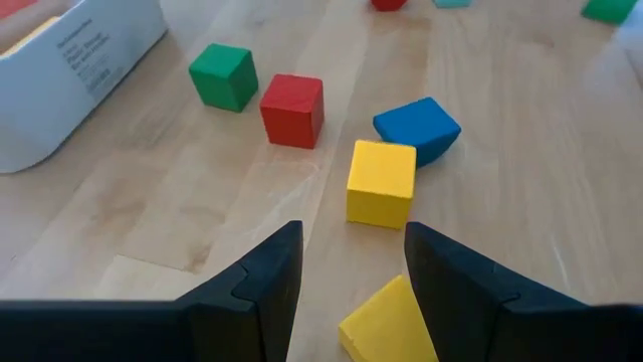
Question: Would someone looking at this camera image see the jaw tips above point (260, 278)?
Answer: yes

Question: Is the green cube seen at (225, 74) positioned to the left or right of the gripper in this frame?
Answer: left

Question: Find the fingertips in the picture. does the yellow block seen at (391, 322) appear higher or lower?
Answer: lower

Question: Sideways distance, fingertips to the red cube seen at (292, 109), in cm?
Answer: left 2.7 cm

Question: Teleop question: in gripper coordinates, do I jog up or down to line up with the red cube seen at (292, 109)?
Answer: up

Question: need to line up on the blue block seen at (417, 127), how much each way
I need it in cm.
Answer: right 4.0 cm, up 2.4 cm

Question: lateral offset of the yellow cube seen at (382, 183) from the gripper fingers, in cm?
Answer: right 1.6 cm

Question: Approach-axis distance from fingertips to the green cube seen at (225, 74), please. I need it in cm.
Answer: 11.1 cm

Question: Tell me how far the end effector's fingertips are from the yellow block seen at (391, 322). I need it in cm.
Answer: 3.2 cm

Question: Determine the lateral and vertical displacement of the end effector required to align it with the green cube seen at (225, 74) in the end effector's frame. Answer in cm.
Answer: left 7.0 cm, up 5.0 cm

